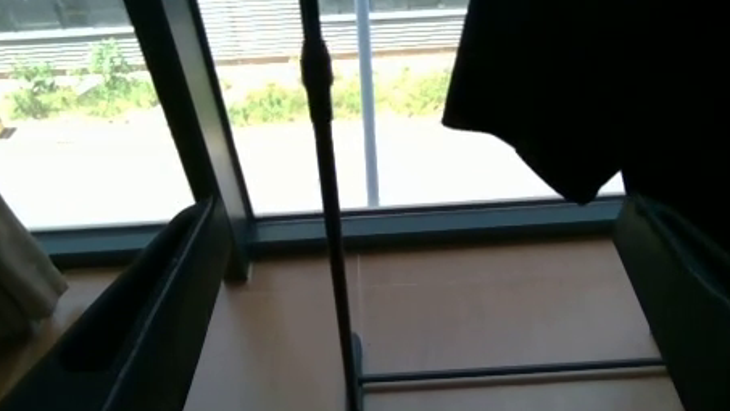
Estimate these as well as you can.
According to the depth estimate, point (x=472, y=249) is 1.41 m from the camera.
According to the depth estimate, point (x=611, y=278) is 1.30 m from the camera.
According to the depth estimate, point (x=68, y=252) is 1.42 m from the camera.
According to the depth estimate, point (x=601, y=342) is 1.16 m from the camera.
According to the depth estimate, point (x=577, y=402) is 1.06 m from the camera.
